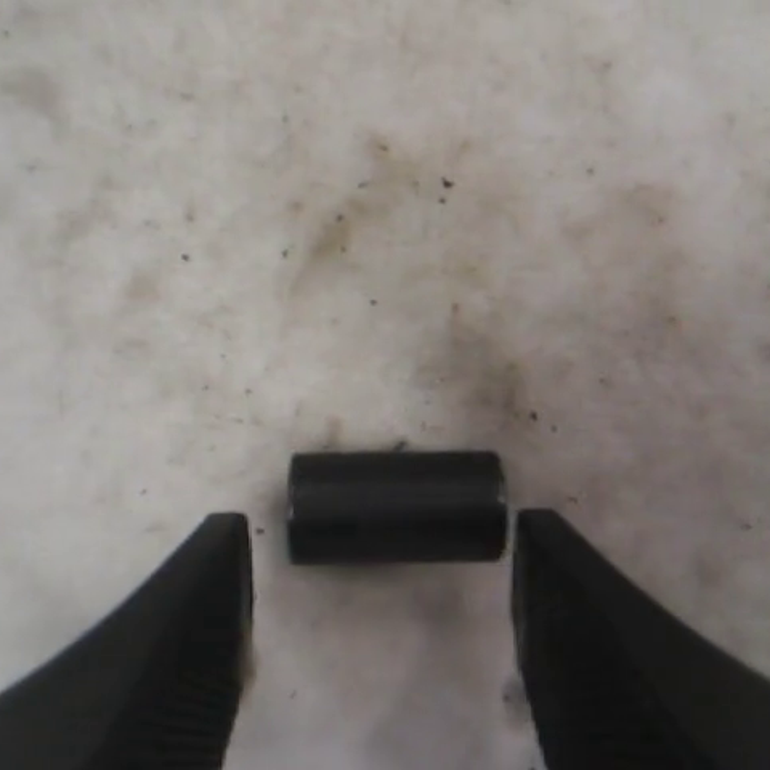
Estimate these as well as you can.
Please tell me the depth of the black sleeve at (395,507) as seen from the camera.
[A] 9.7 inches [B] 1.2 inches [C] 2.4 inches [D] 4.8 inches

D

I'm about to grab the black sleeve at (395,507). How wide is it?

0.7 inches

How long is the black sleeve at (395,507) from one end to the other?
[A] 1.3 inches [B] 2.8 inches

A

